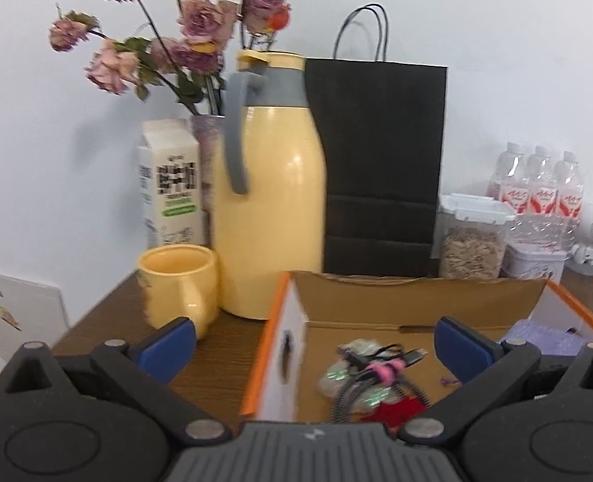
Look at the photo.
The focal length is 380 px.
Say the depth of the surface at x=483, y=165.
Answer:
~0.603 meters
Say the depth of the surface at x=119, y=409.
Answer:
~0.064 meters
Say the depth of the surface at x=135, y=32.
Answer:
~0.595 meters
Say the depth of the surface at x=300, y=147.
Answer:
~0.407 meters
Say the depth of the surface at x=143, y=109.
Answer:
~0.643 meters
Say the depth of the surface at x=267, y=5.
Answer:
~0.392 meters
